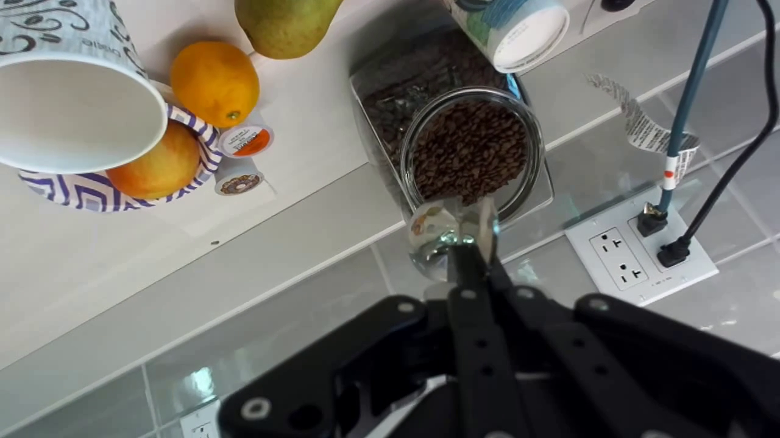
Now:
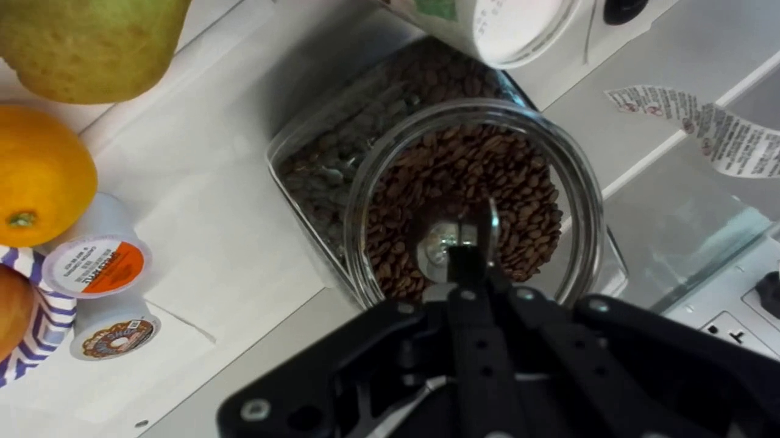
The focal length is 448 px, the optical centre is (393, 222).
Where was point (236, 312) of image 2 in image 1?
[294, 178]
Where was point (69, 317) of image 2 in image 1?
[216, 167]
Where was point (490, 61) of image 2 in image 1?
[500, 68]
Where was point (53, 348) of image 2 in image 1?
[201, 183]
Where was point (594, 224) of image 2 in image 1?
[537, 164]
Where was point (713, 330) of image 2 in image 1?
[605, 237]
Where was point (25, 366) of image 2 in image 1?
[184, 192]
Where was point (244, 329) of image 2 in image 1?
[295, 190]
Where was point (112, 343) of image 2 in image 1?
[237, 186]
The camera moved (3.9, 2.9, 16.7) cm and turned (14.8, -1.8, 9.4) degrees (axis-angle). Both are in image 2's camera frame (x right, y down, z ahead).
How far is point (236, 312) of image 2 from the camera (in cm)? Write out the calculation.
In image 1: (294, 178)
Lens distortion: small
With the camera's turn undone = (294, 178) rotated by (-14.8, 1.8, -9.4) degrees = (311, 310)
Shift in x = 311 − 236 = 75 px
Pixels from centre = 311 − 393 = -82 px
Depth = (focal length × move right − pixels from centre × move ahead) / shift = (448 × 3.9 − (-82) × 16.7) / 75 = (1747.2 − (-1369.4)) / 75 = 3116.6 / 75 = 41.6 cm
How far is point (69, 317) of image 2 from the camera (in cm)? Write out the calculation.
In image 1: (216, 167)
Lens distortion: small
With the camera's turn undone = (216, 167) rotated by (-14.8, 1.8, -9.4) degrees = (233, 311)
Shift in x = 233 − 69 = 164 px
Pixels from centre = 233 − 393 = -160 px
Depth = (focal length × move right − pixels from centre × move ahead) / shift = (448 × 3.9 − (-160) × 16.7) / 164 = (1747.2 − (-2672)) / 164 = 4419.2 / 164 = 26.9 cm
